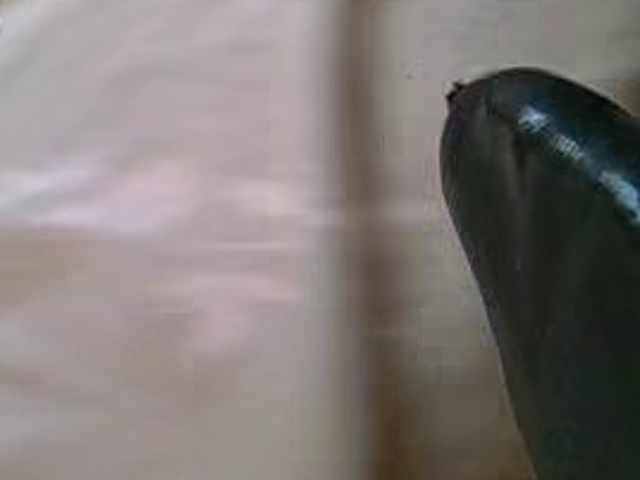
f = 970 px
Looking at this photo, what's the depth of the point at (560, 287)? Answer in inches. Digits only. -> 3.1
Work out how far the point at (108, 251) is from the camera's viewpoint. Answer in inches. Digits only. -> 12.8
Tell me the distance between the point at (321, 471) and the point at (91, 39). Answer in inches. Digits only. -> 11.2
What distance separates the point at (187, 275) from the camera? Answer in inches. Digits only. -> 12.2
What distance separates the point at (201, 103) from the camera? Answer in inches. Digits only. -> 15.4
